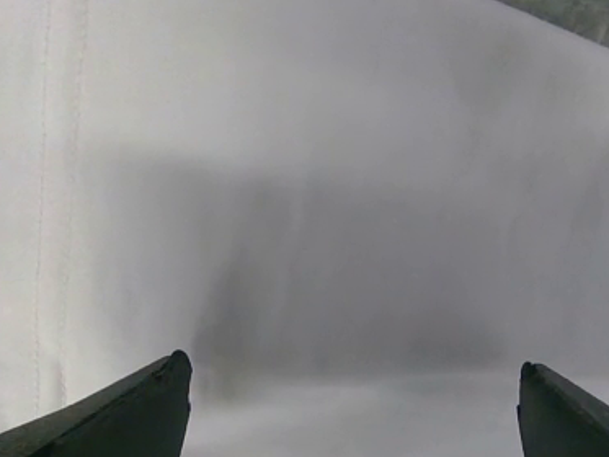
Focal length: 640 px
Prompt: From where this photo was taken, how far away is the point at <80, 217> (cm)? Leave out the unit.
Response: 15.6

Prompt: Camera distance of the point at <591, 57> (cm)? Leave out the unit.
Response: 13.9

Prompt: What is the direct line distance between the point at <46, 320> and the point at <544, 20> (cm)? Leave out the unit.
Response: 13.7

Prompt: At what distance from the camera does the point at <46, 320> appear (cm)? Leave out the unit.
Response: 16.5

Prompt: Which of the two, the point at <40, 270> or the point at <544, 20>, is further from the camera?
Response: point at <40, 270>

Prompt: depth from camera for the point at <431, 386>
In cm, please. Leave out the unit.
Response: 16.8

Prompt: How much distance lies between the point at <585, 146> and the point at <80, 217>, point to point (cm)? Leave out the unit.
Response: 11.9

Prompt: need distance the point at <591, 57> to the point at <431, 386>
In cm, please. Leave out the unit.
Response: 9.0

